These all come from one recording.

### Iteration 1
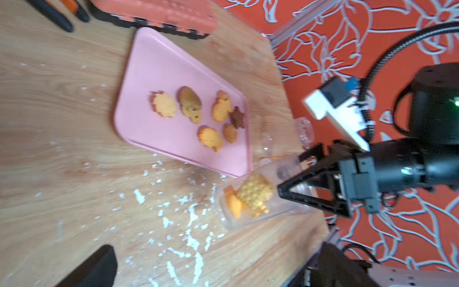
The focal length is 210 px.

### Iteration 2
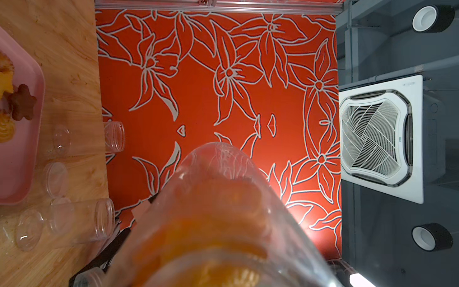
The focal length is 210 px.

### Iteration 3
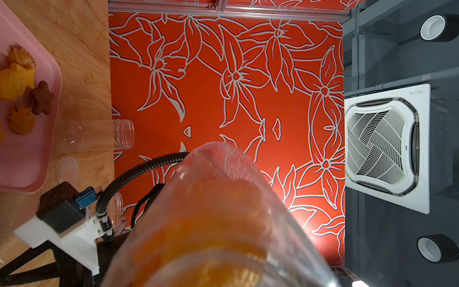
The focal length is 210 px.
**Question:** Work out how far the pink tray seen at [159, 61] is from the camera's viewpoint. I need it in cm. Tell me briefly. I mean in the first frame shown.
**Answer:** It's about 38 centimetres away.

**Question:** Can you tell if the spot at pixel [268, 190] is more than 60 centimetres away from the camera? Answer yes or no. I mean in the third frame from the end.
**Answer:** no

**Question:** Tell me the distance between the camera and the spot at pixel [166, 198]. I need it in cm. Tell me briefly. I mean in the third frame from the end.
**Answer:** About 32 centimetres from the camera.

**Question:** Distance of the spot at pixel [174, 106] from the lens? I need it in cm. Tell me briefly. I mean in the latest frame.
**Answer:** Looks like 79 centimetres.

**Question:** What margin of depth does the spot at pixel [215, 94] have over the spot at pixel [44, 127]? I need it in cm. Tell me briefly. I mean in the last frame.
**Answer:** I'd say 48 centimetres.

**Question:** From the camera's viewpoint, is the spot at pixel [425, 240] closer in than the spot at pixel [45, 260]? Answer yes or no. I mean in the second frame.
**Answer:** no

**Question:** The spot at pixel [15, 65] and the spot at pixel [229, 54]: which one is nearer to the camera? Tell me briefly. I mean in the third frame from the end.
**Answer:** It's the spot at pixel [15, 65].

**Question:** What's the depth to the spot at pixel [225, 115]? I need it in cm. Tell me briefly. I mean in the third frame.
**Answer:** 83 centimetres.

